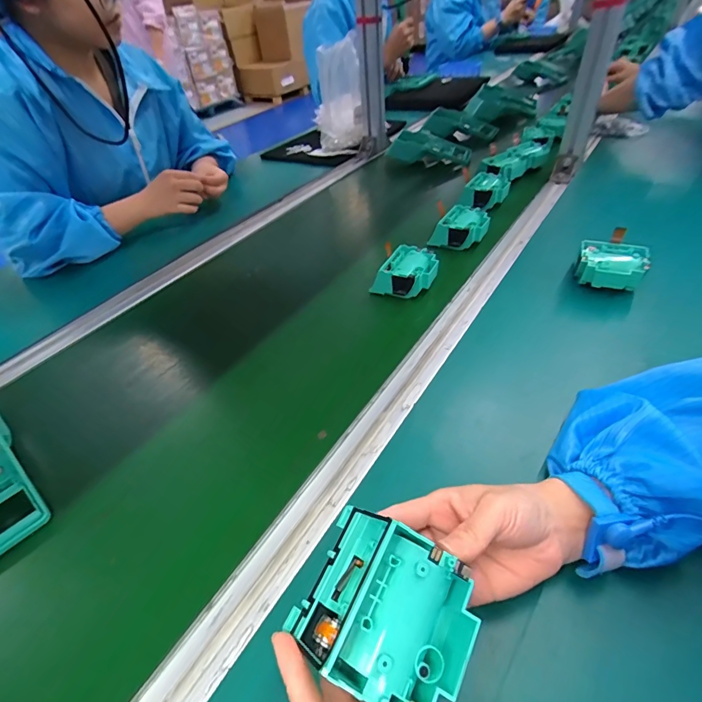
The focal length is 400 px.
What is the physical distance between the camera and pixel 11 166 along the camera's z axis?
2.079ft

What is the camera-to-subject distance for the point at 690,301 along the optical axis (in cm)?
89.3

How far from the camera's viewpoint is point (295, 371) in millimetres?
813

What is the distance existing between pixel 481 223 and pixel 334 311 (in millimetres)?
284

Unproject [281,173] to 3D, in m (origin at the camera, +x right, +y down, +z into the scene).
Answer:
(-0.166, -0.424, 0.956)

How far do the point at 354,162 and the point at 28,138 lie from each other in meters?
0.61

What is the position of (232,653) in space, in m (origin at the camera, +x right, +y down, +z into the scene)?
(-0.079, 0.201, 0.266)

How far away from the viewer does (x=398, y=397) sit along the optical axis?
16.16 inches

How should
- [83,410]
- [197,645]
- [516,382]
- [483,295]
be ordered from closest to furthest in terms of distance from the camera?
[197,645] < [483,295] < [83,410] < [516,382]

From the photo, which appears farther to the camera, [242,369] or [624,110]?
[624,110]

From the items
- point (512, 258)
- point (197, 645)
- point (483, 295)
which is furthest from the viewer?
point (512, 258)

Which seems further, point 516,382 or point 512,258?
point 516,382

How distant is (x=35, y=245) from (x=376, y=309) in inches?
22.66

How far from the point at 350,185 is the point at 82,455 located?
80.5cm

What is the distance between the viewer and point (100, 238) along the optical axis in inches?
27.03

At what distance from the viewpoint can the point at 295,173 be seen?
945 mm

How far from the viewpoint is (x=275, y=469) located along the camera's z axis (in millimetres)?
844

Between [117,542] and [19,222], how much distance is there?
0.56 metres

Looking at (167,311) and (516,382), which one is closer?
(167,311)

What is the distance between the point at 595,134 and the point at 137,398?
3.763 feet

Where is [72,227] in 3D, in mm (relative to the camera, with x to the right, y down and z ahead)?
(-457, -203, 660)

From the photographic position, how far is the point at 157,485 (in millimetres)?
753

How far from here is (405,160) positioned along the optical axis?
3.098ft
